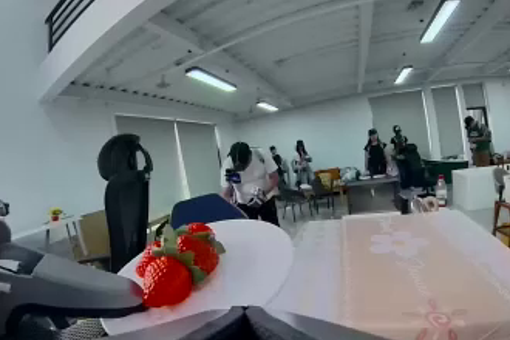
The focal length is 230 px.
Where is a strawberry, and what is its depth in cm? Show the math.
Pixel: (167, 275)
Opposite edges: (167, 255), (167, 305)
Apparent span = 305 - 255 = 50 px
Real span ~ 3.3 cm
Distance from the camera = focal length * real span / apparent span = 230 * 3.3 / 50 = 15.2 cm
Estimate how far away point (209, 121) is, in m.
5.26
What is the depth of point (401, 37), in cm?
289.6
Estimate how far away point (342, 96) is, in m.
4.70
